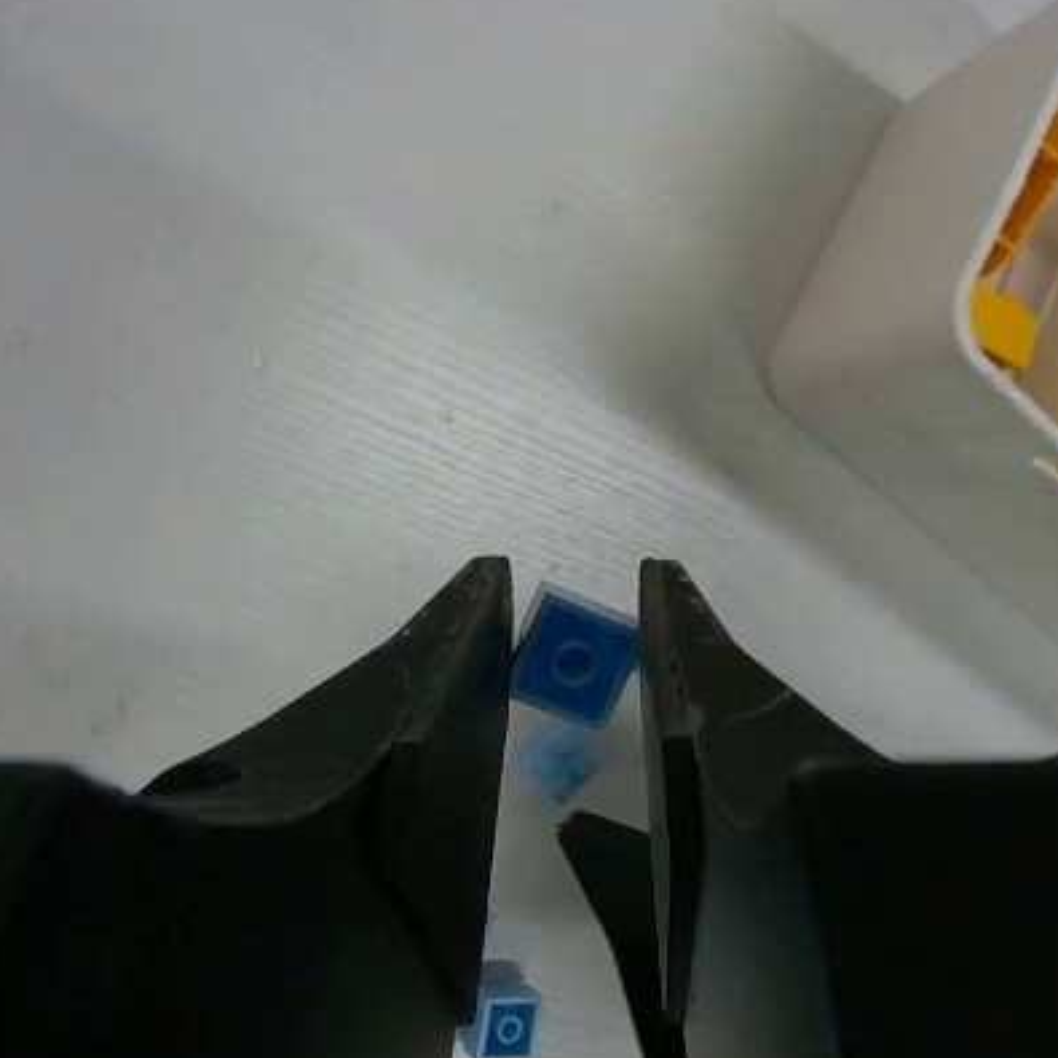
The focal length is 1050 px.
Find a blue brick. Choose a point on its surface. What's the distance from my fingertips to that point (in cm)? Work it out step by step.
Where the fingertips would meet: pixel (591, 582), depth ≈ 14.9 cm
Blue brick: pixel (574, 657), depth ≈ 14.8 cm
Forward = object depth − fingertip depth = 14.8 − 14.9 = -0.1 cm
Right of the fingertips ≈ -0.2 cm
Down from the fingertips ≈ 1.1 cm
Straight-line distance = √(forward² + right² + down²) = √((-0.1)² + (-0.2)² + 1.1²) = 1.1 cm
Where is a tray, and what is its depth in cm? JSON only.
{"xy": [922, 346], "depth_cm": 25.2}
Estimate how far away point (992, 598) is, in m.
0.369
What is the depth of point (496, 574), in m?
0.136
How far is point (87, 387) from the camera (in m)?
0.234
